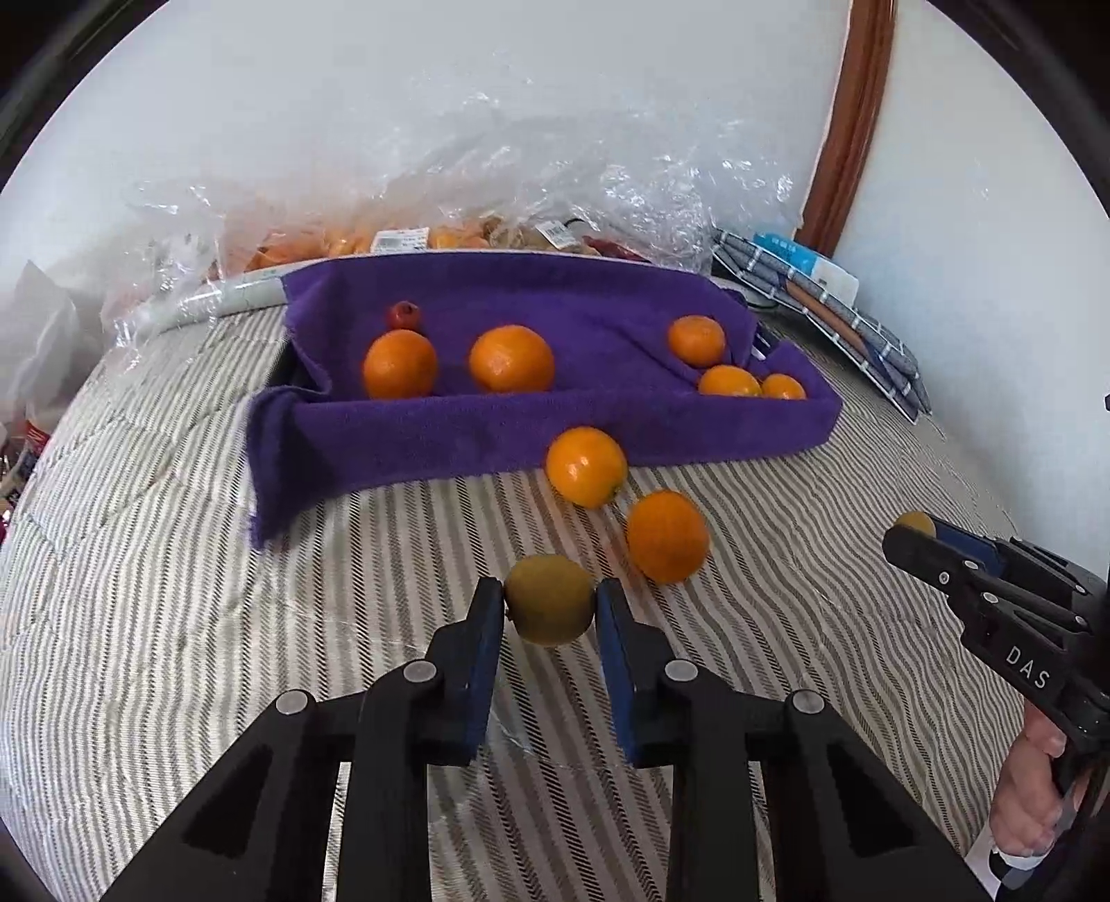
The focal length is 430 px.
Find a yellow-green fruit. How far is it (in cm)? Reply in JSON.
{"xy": [550, 608], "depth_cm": 11.2}
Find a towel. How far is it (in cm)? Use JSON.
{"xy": [513, 430], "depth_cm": 17.5}
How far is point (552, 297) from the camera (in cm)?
32.0
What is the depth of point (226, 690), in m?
0.102
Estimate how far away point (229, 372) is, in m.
0.219
